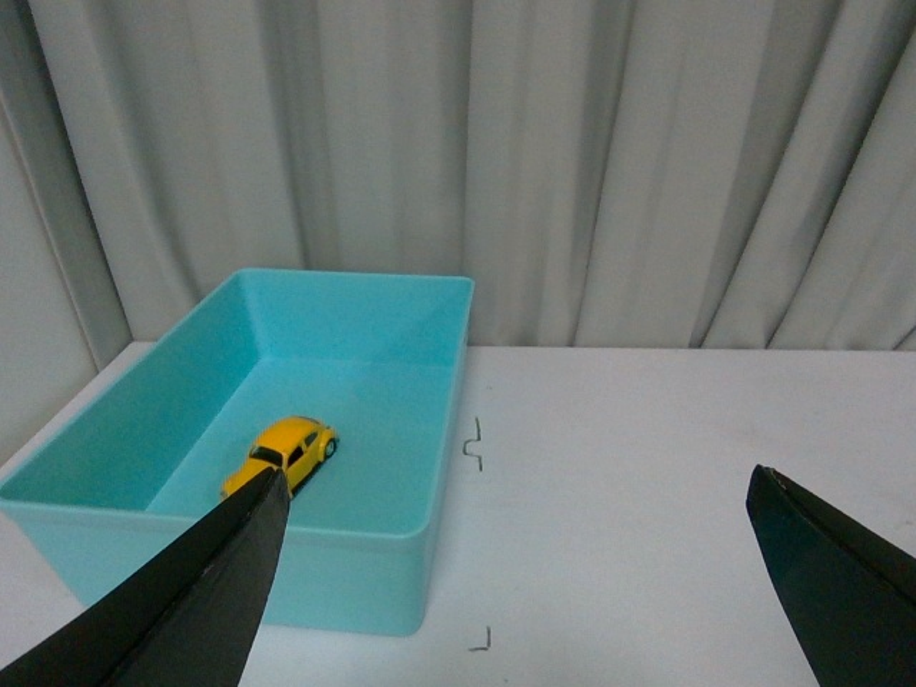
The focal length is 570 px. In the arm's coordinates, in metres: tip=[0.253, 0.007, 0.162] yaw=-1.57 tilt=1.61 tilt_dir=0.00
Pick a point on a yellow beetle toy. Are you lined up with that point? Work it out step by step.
Yellow beetle toy: at (284, 451)
Going straight down, the gripper lands: below the picture
Offset right in the picture: about -0.127 m
Offset up in the picture: about 0.248 m
Picture right, in the arm's axes = (cos(yaw), sin(yaw)) = (cos(-1.57), sin(-1.57)) = (0.001, -1.000)
Picture up, in the arm's axes = (-sin(yaw), cos(yaw)) = (1.000, 0.001)
Move = offset right * picture right + offset up * picture up = -0.127 * (0.001, -1.000) + 0.248 * (1.000, 0.001) = (0.248, 0.127) m
Goal = tip + move = (0.253, 0.007) + (0.248, 0.127) = (0.501, 0.134) m
Distance to move = sqrt(0.248^2 + 0.127^2) = 0.279 m
Lined up (within 0.02 m)? 0.279 >= 0.02, so no
